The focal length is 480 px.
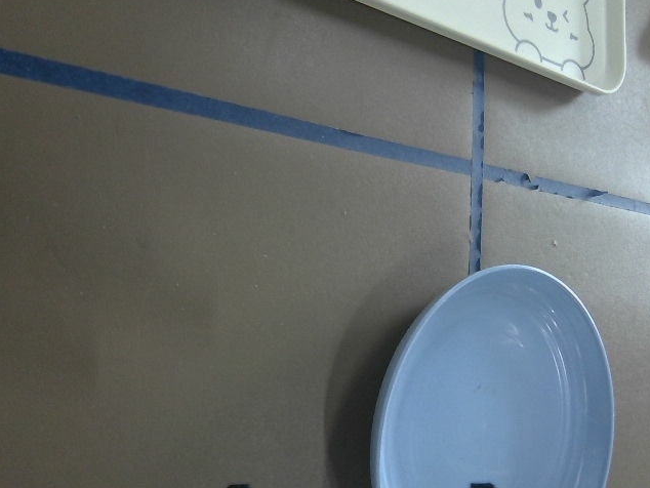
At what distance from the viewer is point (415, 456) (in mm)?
264

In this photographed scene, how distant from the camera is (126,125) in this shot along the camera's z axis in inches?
8.04

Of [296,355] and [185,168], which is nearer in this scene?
[185,168]

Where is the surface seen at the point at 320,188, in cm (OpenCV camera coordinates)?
(-0.2, -2.9, 24.9)

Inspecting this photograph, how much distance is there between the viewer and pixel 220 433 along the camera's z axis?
0.218 meters

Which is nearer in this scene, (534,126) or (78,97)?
(78,97)

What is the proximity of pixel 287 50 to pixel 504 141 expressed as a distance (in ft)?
0.530

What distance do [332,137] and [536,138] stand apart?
0.167 m

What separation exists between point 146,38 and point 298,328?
151 millimetres

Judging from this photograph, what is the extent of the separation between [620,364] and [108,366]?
37.0cm

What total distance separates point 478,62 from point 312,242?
171 mm

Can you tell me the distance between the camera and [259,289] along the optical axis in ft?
0.755

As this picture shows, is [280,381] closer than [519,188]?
Yes

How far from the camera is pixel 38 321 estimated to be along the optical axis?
18.5 centimetres

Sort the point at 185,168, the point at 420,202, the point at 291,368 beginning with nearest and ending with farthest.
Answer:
the point at 185,168 < the point at 291,368 < the point at 420,202

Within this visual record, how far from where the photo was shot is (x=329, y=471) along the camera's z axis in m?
0.244

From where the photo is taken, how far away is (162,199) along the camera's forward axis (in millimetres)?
210

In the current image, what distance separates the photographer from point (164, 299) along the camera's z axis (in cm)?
20.8

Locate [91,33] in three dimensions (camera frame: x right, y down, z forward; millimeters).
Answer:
(-97, -88, 199)

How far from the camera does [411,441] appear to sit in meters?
0.263

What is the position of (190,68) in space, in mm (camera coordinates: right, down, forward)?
(-62, -80, 219)

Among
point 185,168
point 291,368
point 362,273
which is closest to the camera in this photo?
point 185,168

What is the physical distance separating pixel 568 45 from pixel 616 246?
0.160 metres
